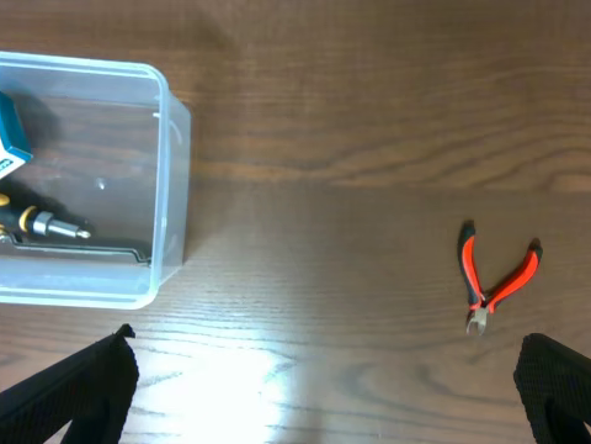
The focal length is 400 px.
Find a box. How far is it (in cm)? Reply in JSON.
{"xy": [106, 119], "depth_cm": 39.2}
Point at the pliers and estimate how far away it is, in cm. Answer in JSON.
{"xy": [483, 302], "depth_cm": 40.3}
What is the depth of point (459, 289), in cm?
40.8
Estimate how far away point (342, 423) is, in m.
0.414
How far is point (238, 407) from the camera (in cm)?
41.1
